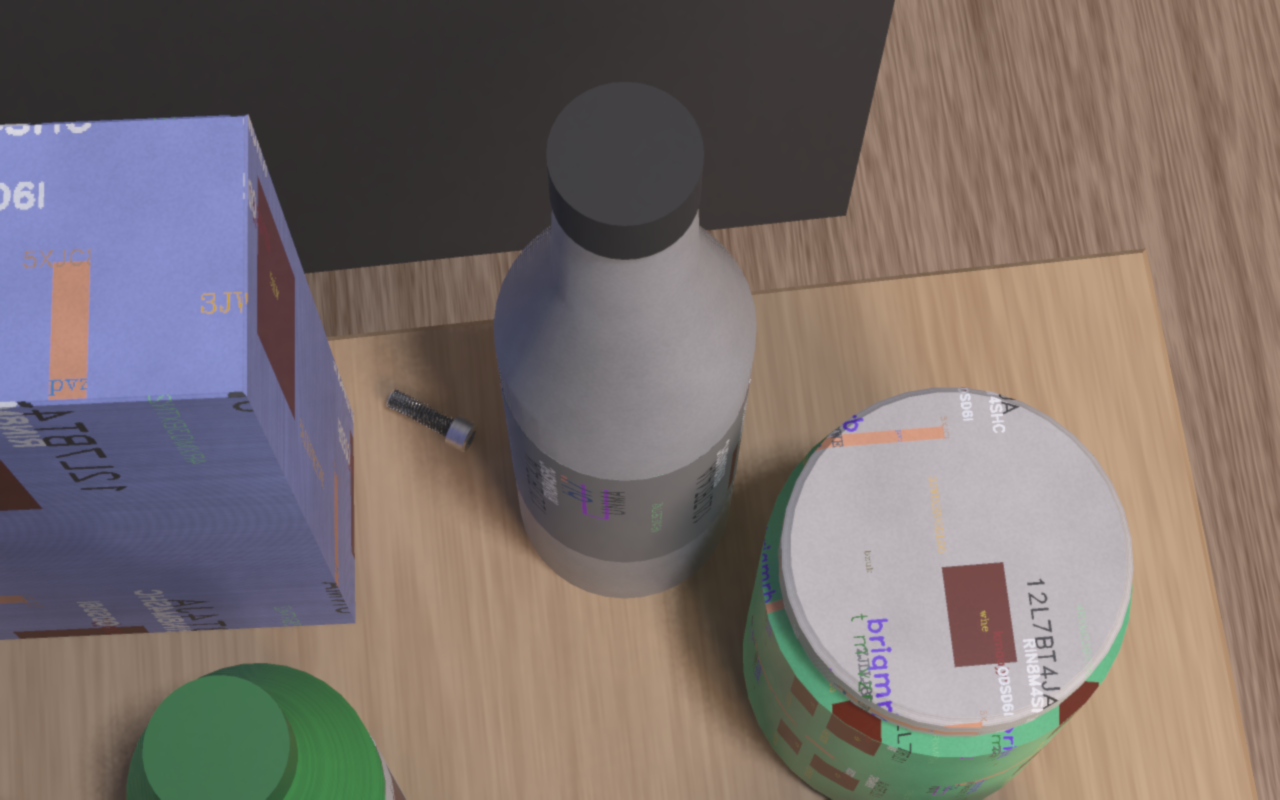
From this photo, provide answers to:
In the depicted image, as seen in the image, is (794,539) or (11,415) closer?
(11,415)

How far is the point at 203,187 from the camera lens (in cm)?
47.4

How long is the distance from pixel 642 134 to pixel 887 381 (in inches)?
9.61

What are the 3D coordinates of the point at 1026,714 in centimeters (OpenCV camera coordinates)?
(8.7, 7.1, 52.1)

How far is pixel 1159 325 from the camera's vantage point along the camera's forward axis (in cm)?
67.8

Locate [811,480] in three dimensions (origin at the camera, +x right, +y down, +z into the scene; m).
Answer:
(0.040, 0.019, 0.537)

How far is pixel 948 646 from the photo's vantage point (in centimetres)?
52.4

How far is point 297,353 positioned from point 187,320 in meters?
0.080

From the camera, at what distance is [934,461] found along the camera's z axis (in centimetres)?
53.8

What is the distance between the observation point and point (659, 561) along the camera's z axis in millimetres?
617

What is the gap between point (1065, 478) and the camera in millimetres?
537

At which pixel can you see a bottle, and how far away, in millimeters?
[625, 352], 492 millimeters

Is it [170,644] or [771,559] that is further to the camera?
[170,644]

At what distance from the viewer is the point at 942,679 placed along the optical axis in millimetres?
522

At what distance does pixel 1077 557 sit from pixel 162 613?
0.814ft

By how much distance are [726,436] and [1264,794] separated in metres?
0.818

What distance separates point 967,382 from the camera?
67.1 cm
